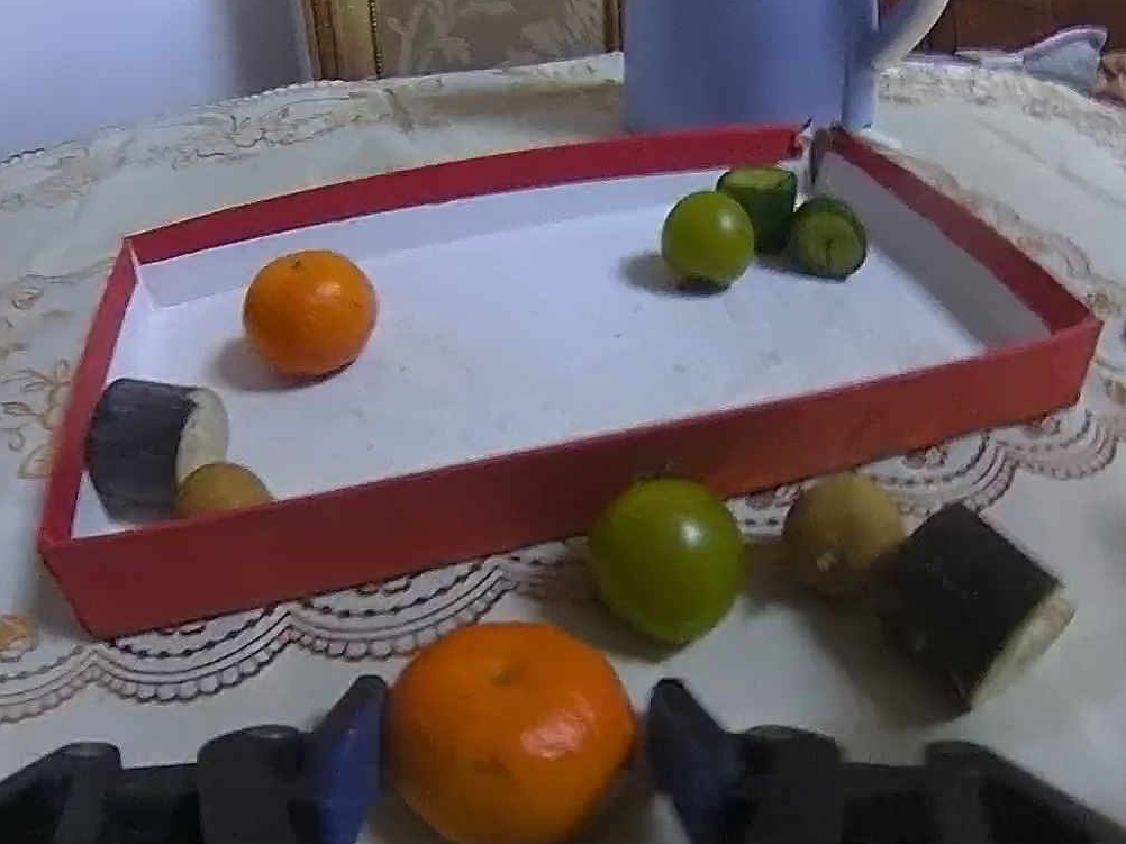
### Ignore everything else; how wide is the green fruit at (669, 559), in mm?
34 mm.

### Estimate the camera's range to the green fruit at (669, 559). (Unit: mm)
171 mm.

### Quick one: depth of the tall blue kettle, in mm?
370 mm.

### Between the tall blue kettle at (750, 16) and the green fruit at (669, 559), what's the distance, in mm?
337 mm.

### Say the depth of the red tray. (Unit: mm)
267 mm.

